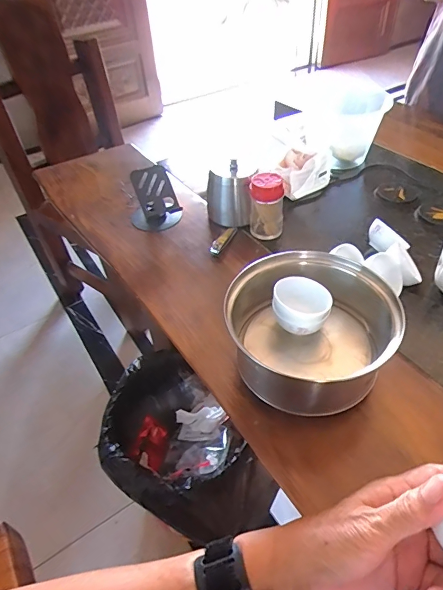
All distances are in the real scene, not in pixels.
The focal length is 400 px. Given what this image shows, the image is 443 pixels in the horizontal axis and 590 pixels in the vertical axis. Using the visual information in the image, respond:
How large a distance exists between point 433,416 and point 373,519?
0.170 m

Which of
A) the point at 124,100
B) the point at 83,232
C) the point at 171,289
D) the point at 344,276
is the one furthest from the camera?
the point at 124,100

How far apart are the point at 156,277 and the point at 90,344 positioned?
0.877 metres

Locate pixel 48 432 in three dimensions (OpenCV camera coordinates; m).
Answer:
(-0.483, 0.384, 1.141)

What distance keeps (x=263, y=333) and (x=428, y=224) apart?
1.221ft

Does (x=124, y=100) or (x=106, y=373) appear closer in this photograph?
(x=106, y=373)

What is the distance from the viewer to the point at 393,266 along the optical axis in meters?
0.506

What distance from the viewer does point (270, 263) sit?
0.445 m

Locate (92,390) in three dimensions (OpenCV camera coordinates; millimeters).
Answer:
(-389, 286, 1226)

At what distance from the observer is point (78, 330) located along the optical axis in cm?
139.4

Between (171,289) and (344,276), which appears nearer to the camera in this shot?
(344,276)

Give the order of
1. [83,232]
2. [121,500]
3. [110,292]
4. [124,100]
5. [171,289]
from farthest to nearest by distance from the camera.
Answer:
1. [124,100]
2. [110,292]
3. [121,500]
4. [83,232]
5. [171,289]

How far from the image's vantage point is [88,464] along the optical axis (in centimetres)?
107.8

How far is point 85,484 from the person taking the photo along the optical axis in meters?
1.053

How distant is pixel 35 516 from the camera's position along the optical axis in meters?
1.020

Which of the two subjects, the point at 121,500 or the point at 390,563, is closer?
the point at 390,563

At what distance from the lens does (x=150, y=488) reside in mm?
690

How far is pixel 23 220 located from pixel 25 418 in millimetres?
901

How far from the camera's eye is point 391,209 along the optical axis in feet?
2.220

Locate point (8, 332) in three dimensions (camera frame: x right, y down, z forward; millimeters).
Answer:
(-736, 130, 1412)

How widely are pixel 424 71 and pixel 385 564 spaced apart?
101.3 cm

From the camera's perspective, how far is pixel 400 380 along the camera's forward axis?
16.46 inches

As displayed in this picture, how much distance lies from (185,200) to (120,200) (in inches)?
5.24
